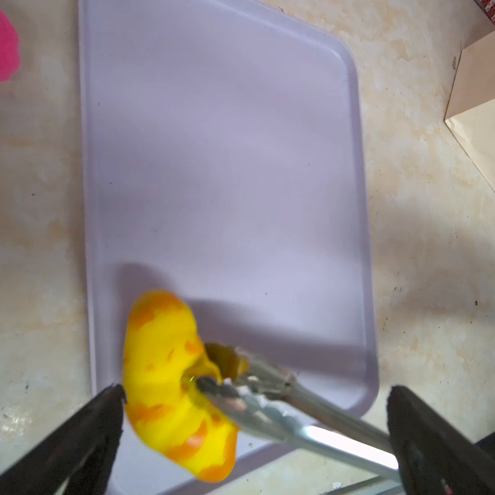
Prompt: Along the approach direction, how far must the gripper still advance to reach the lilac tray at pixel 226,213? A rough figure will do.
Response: Around 16 cm.

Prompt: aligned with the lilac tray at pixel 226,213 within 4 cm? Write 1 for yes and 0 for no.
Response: 1

